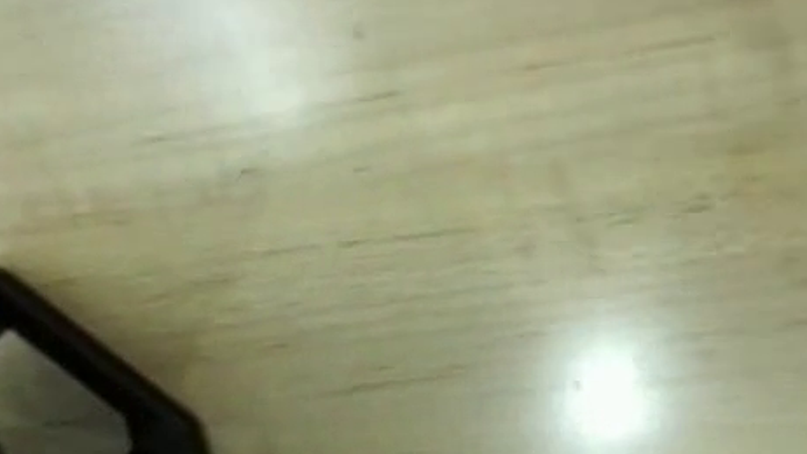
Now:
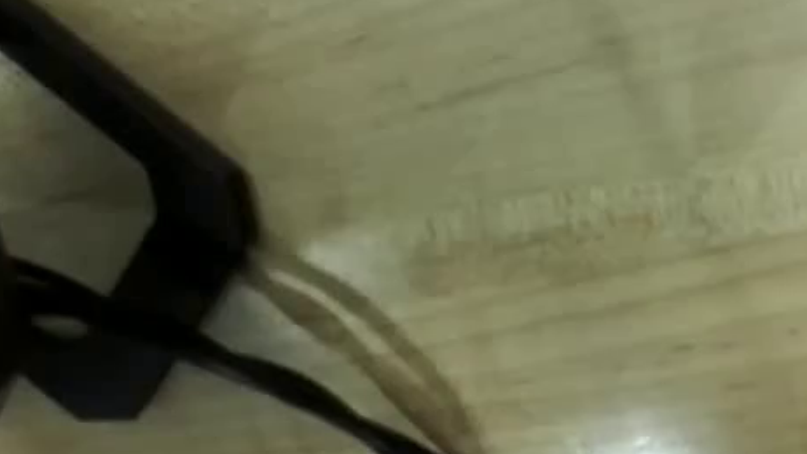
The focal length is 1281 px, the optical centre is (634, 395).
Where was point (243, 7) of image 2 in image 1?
[195, 313]
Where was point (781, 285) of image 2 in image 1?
out of view
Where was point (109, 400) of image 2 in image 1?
out of view
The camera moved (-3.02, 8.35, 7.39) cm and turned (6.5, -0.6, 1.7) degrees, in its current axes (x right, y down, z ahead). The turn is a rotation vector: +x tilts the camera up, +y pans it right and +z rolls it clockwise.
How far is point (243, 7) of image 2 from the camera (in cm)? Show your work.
In image 1: (195, 313)
Lens distortion: small
Without the rotation = (195, 313) rotated by (-6.5, 0.6, -1.7) degrees = (210, 471)
Parallax in y = 471 − 7 = 464 px
Pixels from centre = 471 − 395 = 76 px
Depth = (focal length × move down − pixels from centre × move ahead) / parallax = (1281 × 8.35 − 76 × 7.39) / 464 = (10696.35 − 561.64) / 464 = 10134.71 / 464 = 21.8 cm
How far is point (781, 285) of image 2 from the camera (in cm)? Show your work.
In image 1: out of view, so can't triangulate
Depth ≈ 21.5 cm
